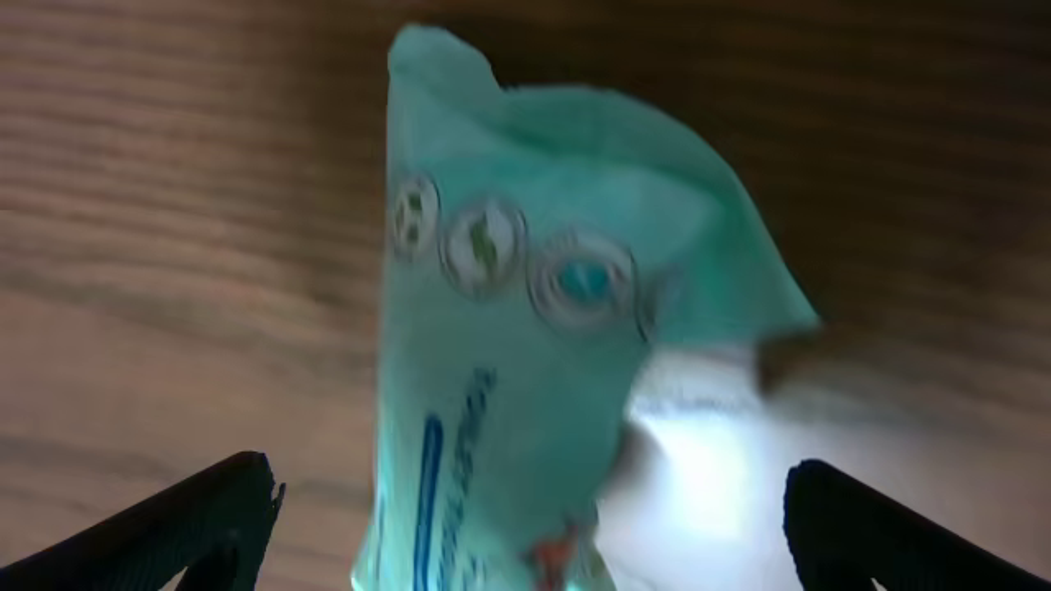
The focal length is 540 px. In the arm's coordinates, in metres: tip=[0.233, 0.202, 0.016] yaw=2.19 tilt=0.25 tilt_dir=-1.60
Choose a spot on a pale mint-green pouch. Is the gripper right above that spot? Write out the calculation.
Pale mint-green pouch: pixel (526, 329)
Spot straight below the gripper: (525, 485)
Offset right in the picture ≈ 0.003 m
Offset up in the picture ≈ 0.035 m
Picture right, in the arm's axes = (cos(yaw), sin(yaw)) = (cos(2.19), sin(2.19)) = (-0.580, 0.814)
Picture up, in the arm's axes = (-sin(yaw), cos(yaw)) = (-0.814, -0.580)
Move = offset right × picture right + offset up × picture up = 0.003 × (-0.580, 0.814) + 0.035 × (-0.814, -0.580) = (-0.030, -0.018) m
Goal = tip + move = (0.233, 0.202) + (-0.030, -0.018) = (0.203, 0.184) m
Length of the move = √((-0.030)² + (-0.018)²) = 0.035 m
Lined up (within 0.02 m)? 0.035 ≥ 0.02, so no
